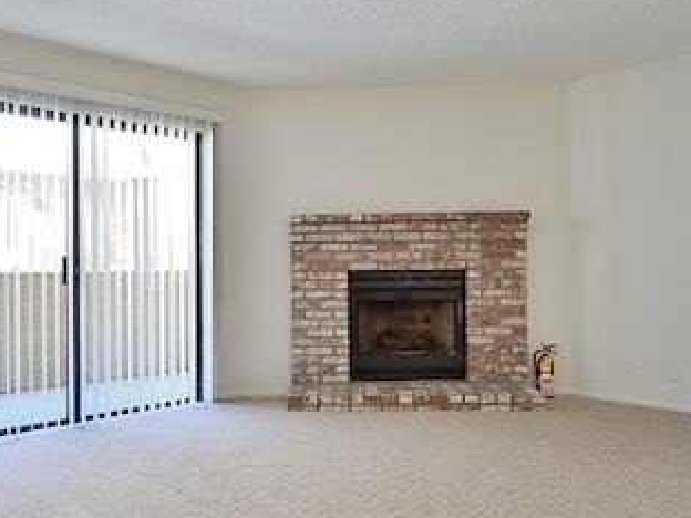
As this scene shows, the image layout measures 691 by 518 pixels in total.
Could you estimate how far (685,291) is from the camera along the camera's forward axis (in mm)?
4868

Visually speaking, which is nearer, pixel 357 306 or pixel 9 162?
pixel 9 162

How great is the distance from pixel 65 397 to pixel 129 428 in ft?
1.64

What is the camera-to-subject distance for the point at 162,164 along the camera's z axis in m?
5.05

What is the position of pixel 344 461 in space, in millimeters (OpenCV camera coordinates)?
(-7, 1057, 3656)

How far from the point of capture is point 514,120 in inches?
217

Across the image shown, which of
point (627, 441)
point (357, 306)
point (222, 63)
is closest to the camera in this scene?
point (627, 441)

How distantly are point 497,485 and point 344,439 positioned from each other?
3.66 ft

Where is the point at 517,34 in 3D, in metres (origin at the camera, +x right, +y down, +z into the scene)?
(1.06, -1.39, 4.21)

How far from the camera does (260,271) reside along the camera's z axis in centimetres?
550

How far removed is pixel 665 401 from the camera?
4.98 m

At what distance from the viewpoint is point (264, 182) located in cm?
551

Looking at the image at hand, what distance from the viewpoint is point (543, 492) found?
10.3ft

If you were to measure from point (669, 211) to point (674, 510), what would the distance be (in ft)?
8.62

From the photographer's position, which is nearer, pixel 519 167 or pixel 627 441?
pixel 627 441

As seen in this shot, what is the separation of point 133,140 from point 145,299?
1137 mm

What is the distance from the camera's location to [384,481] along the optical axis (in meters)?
3.33

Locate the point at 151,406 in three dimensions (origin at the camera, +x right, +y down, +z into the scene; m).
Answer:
(-1.39, 1.05, 4.96)

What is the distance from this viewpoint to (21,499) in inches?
123

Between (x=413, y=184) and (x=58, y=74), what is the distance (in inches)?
107

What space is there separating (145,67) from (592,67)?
10.7ft

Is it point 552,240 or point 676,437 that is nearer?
point 676,437

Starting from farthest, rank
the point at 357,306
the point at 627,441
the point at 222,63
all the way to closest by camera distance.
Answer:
the point at 357,306, the point at 222,63, the point at 627,441
